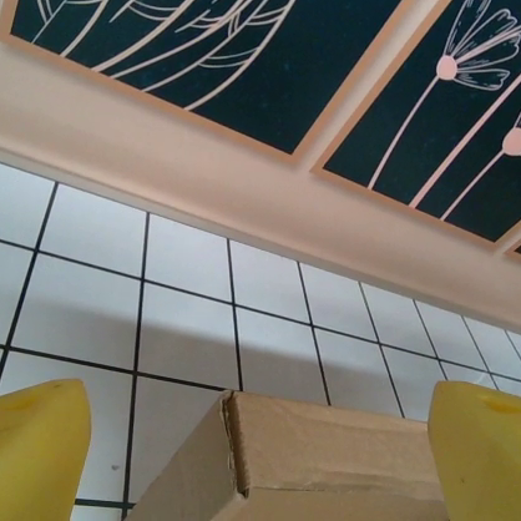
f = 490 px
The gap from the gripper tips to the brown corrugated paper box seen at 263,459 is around 14 cm.
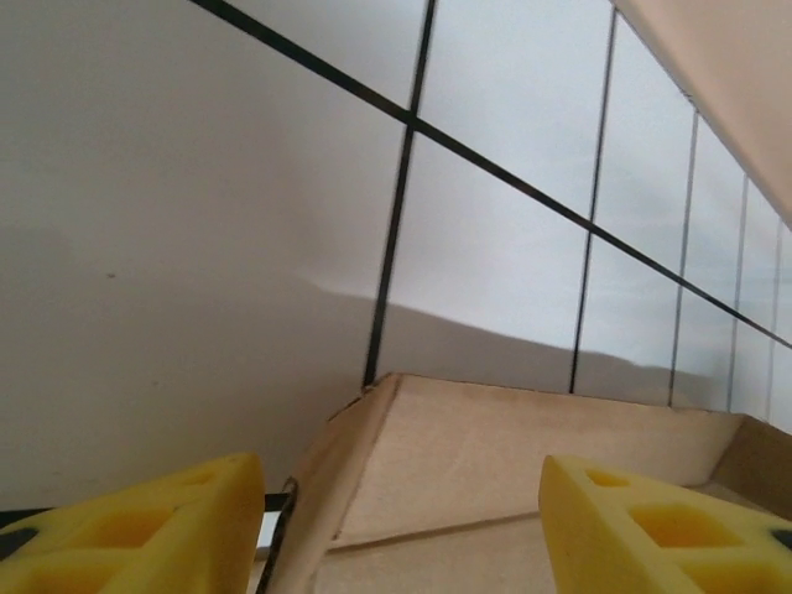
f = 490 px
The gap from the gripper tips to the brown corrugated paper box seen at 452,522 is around 5 cm.
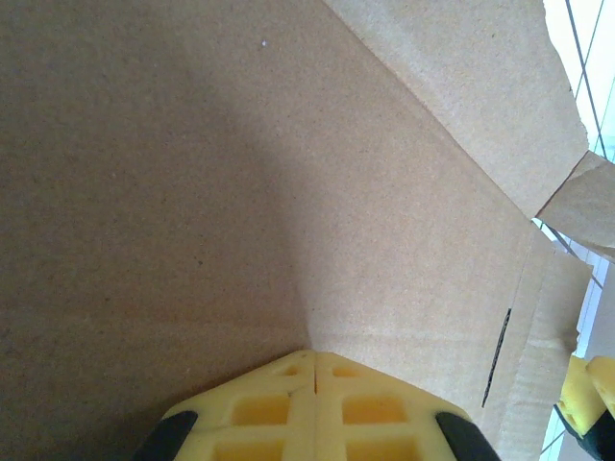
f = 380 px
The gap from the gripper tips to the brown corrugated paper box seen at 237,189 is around 5 cm.
